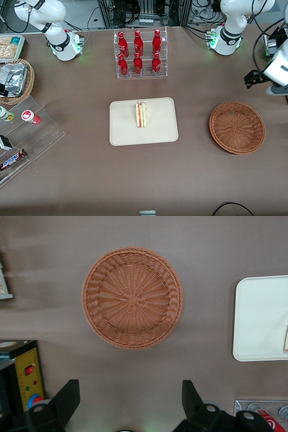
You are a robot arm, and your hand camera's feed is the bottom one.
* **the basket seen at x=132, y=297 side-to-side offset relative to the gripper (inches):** 1.0 left
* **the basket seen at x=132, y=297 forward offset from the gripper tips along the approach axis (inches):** 15.6
